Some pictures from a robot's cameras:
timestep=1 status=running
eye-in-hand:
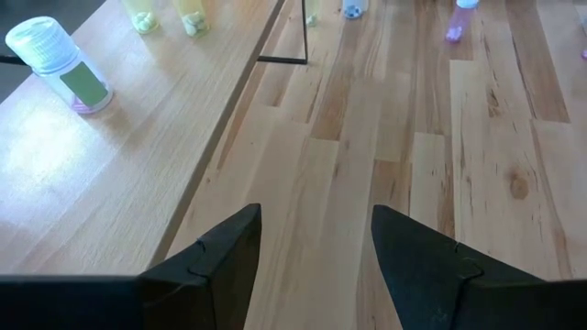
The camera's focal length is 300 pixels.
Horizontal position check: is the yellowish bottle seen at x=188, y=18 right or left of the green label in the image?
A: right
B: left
A
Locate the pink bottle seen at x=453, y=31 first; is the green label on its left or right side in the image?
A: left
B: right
A
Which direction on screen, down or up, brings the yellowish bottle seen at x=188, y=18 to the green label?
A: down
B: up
A
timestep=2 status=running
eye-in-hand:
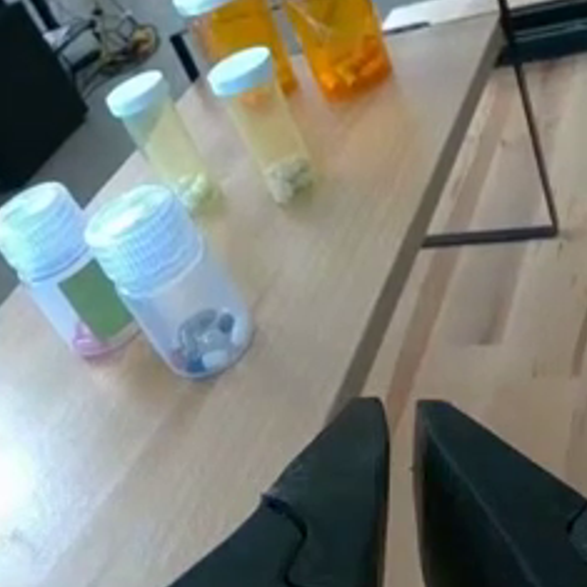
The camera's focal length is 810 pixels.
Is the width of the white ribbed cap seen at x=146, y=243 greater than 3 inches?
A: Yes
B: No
B
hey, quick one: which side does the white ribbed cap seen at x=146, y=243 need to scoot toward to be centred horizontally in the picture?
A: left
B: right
B
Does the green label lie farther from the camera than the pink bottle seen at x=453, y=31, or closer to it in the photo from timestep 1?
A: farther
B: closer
B
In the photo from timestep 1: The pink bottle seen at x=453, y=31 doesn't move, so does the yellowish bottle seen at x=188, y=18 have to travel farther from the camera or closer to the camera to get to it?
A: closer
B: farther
B
